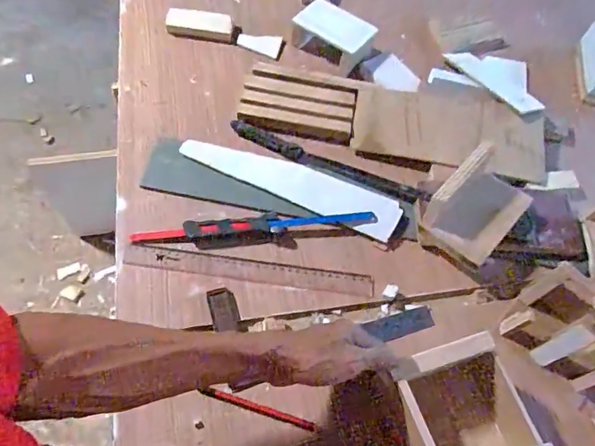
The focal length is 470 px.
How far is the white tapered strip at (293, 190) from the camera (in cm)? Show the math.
Edge pixels: (189, 139), (395, 229)
True size across the line of sight ≈ 30.6 cm
Size in the image = √((395 - 189)² + (229 - 139)²) = 225 px
Depth = focal length × true size / size in the image = 470 × 30.6 / 225 = 63.9 cm
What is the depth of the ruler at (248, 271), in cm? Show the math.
Edge pixels: (123, 252), (374, 288)
True size across the line of sight ≈ 31.4 cm
Size in the image = √((374 - 123)² + (288 - 252)²) = 254 px
Depth = focal length × true size / size in the image = 470 × 31.4 / 254 = 58.1 cm
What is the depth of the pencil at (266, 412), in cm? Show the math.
Edge pixels: (199, 388), (320, 430)
True size across the line of sight ≈ 13.4 cm
Size in the image = √((320 - 199)² + (430 - 388)²) = 128 px
Depth = focal length × true size / size in the image = 470 × 13.4 / 128 = 49.2 cm
